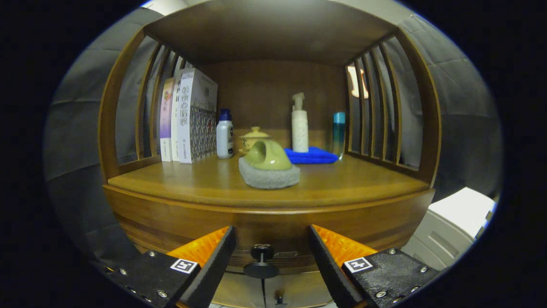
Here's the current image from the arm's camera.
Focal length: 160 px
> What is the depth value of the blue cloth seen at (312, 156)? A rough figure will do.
336 mm
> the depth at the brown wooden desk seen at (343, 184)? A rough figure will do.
201 mm
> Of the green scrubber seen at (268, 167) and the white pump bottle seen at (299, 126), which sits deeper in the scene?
the white pump bottle
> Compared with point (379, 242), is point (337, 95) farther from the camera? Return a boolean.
true
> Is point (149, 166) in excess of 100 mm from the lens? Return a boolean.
true
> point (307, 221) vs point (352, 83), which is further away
point (352, 83)
